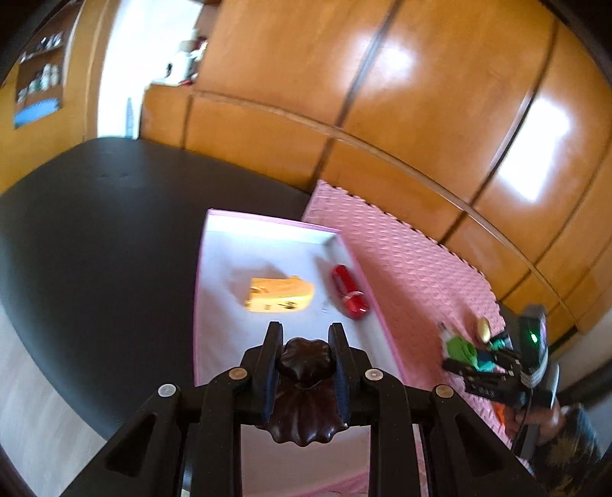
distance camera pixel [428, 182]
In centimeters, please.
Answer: 47.9
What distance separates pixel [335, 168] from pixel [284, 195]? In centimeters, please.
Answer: 14.2
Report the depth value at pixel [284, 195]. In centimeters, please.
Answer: 48.3
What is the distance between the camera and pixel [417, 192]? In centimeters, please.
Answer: 50.0
